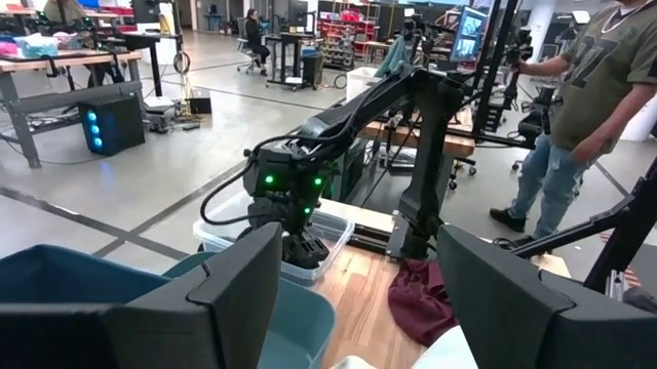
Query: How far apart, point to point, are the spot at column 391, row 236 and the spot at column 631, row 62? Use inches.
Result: 64.7 in
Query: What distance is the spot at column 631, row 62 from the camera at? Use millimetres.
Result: 1591 mm
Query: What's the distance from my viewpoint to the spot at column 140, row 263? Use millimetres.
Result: 2069 mm
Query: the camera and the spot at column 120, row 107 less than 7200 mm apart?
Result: yes
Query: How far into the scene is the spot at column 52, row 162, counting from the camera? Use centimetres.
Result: 320.2 cm
